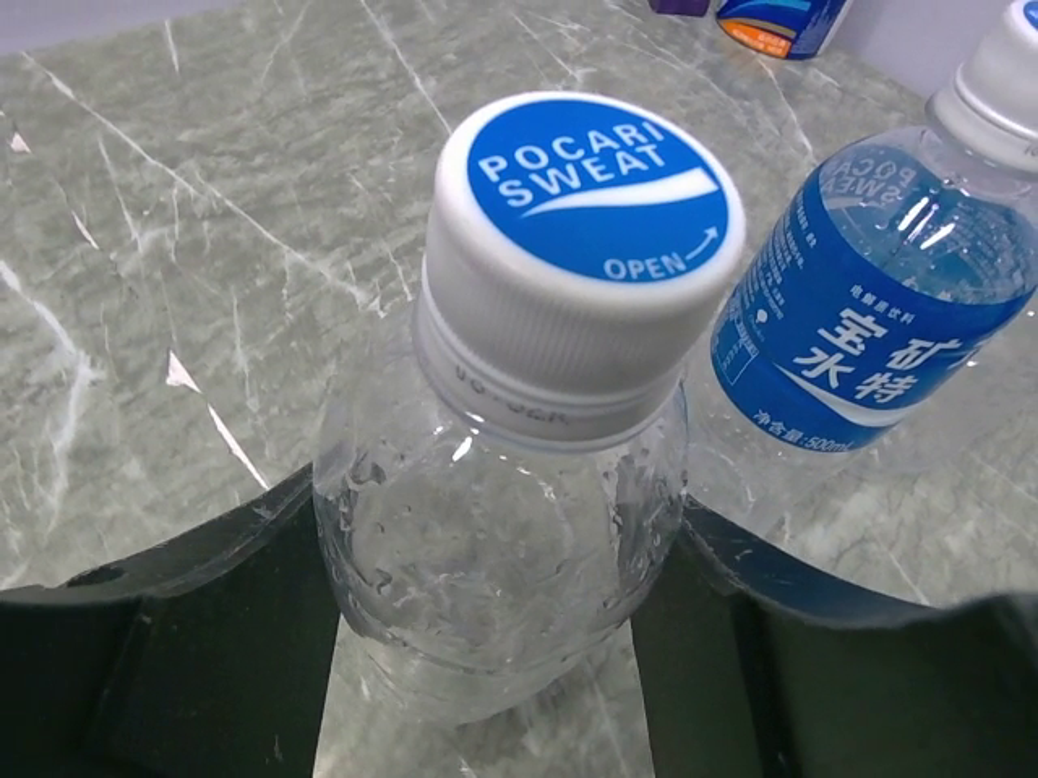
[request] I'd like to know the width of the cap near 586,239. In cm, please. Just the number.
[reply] 3.0
